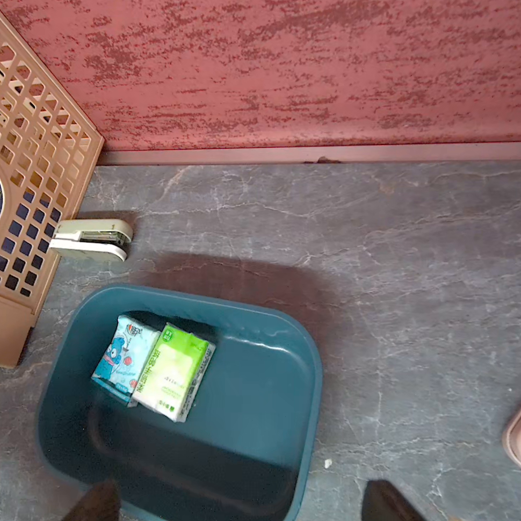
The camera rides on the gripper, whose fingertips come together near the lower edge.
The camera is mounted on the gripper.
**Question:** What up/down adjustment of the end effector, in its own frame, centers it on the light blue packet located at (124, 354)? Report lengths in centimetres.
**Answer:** 11.5cm down

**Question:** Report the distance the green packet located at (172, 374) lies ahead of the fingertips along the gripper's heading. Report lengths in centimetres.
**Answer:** Roughly 20.7cm

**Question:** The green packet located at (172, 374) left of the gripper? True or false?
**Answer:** True

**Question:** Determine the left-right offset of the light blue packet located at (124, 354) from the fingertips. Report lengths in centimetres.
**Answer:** 11.0cm to the left

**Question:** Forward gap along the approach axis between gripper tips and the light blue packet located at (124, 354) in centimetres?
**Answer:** Roughly 23.0cm

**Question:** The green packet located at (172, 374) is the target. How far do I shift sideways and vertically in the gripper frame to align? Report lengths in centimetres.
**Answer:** 6.1cm to the left and 12.0cm down

